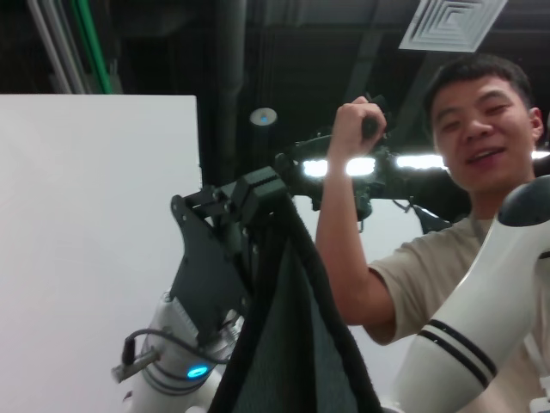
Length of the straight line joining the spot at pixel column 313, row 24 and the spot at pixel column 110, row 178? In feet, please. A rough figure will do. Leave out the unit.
8

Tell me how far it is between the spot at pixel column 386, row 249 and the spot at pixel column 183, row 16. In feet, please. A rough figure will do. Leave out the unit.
6

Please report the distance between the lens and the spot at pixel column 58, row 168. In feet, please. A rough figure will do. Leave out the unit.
3

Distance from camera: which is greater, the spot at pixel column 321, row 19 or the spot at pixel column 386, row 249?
spot at pixel column 321, row 19

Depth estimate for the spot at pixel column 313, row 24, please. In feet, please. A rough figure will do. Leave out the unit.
10

